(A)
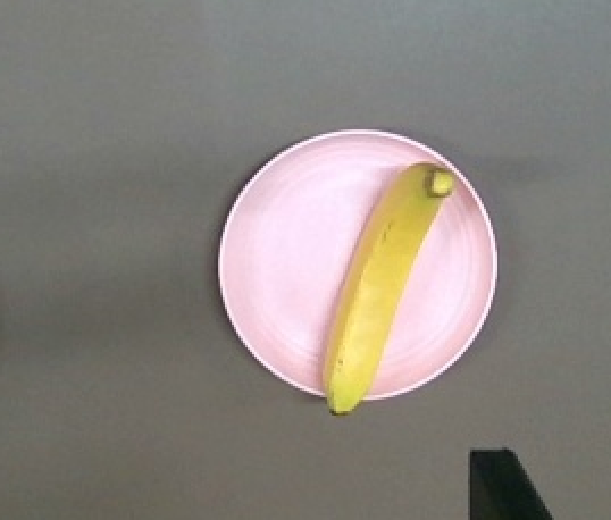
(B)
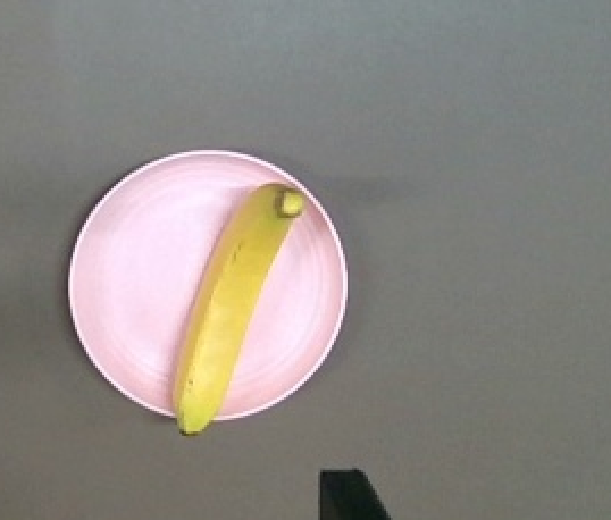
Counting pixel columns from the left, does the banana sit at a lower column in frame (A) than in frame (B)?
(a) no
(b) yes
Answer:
a
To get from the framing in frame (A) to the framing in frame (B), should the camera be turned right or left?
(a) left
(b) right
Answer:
b
